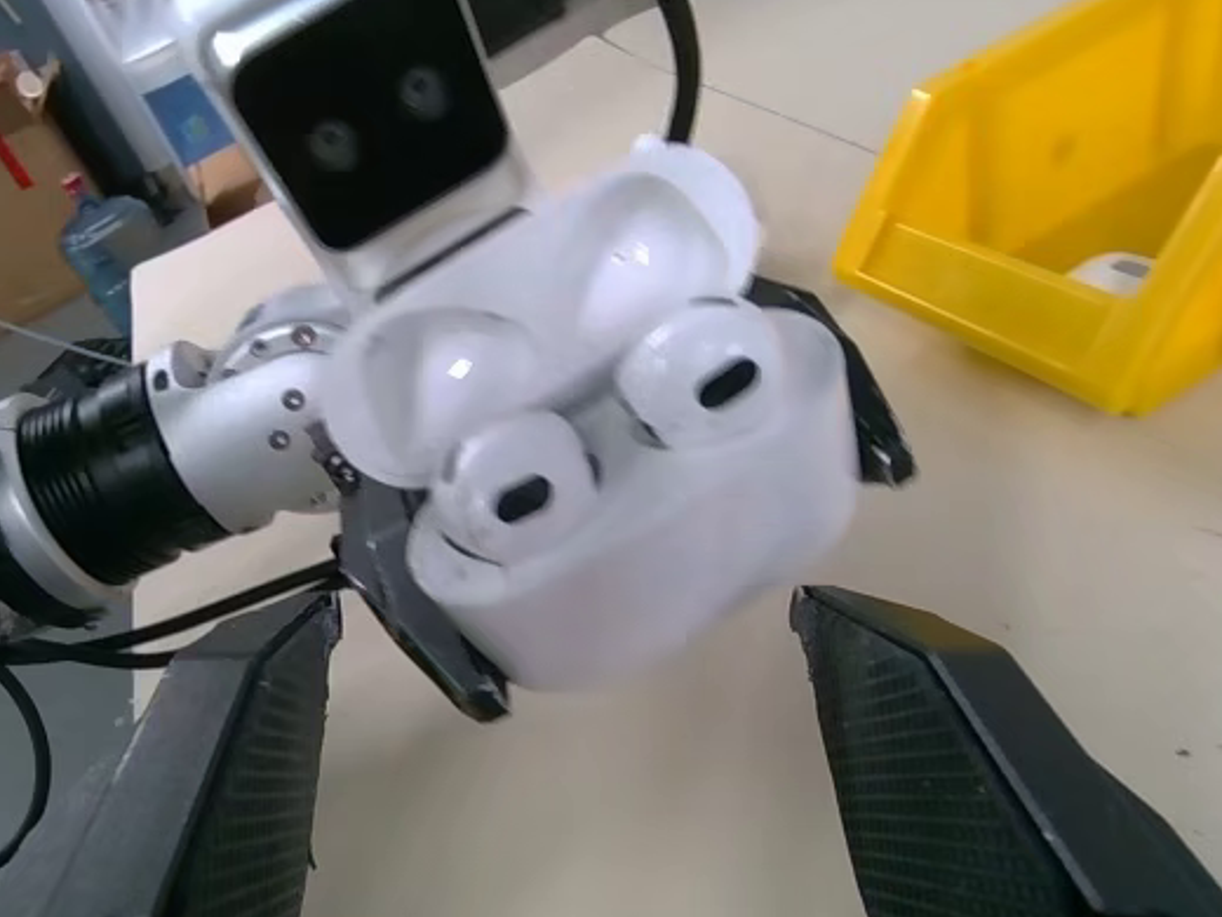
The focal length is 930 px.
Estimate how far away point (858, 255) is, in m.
0.332
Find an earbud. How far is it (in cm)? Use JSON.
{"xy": [518, 487], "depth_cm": 11.3}
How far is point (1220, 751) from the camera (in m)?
0.196
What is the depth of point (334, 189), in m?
0.156
